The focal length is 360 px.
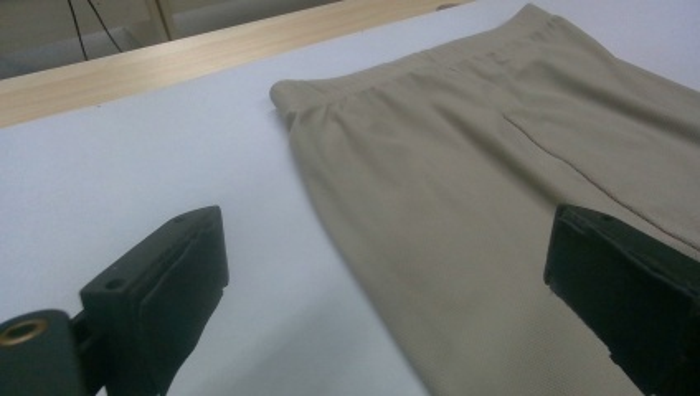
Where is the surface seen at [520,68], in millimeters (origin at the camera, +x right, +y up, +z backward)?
(131, 98, -271)

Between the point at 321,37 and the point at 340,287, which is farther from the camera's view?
the point at 321,37

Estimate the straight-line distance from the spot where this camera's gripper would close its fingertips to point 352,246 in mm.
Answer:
52

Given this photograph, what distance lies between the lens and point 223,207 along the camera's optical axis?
0.569 ft

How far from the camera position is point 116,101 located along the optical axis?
8.67 inches

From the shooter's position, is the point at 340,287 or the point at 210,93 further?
the point at 210,93

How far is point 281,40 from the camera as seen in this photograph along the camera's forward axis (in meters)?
0.328

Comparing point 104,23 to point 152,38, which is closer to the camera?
point 104,23

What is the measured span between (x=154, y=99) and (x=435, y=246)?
7.55 inches

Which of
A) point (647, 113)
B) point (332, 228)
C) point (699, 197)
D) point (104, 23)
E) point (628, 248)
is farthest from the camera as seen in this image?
point (104, 23)

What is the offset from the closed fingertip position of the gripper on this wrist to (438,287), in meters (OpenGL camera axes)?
(0.027, -0.032, -0.039)

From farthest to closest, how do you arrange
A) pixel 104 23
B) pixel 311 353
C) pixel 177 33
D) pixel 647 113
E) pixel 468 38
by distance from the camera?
pixel 177 33 > pixel 104 23 > pixel 468 38 > pixel 647 113 > pixel 311 353

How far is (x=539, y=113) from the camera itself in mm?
236

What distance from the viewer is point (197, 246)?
0.252 ft

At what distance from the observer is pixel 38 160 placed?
0.607ft

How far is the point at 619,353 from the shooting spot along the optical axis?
0.235 feet

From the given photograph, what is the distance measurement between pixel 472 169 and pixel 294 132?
10.1 centimetres

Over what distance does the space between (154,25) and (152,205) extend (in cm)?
131.4

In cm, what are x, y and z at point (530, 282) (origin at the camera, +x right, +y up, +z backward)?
(8.0, -3.8, -15.6)

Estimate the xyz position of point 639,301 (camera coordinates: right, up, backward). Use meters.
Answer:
(0.054, -0.019, -0.066)

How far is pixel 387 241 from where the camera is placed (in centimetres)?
16.4

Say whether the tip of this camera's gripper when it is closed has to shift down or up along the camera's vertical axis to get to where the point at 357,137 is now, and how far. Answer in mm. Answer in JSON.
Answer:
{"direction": "up", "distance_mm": 41}

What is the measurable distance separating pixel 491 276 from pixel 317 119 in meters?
0.126

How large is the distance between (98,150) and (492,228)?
0.211 m

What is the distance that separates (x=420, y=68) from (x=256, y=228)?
6.72 inches

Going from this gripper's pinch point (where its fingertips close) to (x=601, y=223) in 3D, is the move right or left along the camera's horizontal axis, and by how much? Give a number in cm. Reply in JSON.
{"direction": "right", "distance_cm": 4.5}

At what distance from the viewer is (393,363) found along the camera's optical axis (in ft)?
0.430
